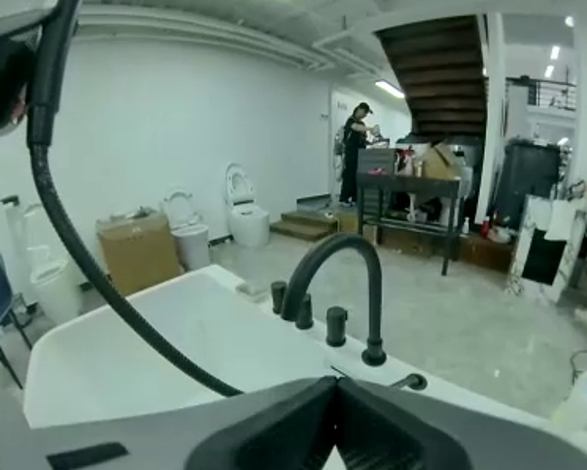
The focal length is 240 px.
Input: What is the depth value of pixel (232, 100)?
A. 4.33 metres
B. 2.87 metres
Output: B
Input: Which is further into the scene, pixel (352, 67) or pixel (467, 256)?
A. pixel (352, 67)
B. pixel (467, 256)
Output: A
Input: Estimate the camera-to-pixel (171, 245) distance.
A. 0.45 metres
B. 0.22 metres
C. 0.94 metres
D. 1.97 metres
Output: D
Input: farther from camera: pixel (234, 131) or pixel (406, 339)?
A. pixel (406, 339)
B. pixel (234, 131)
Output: B
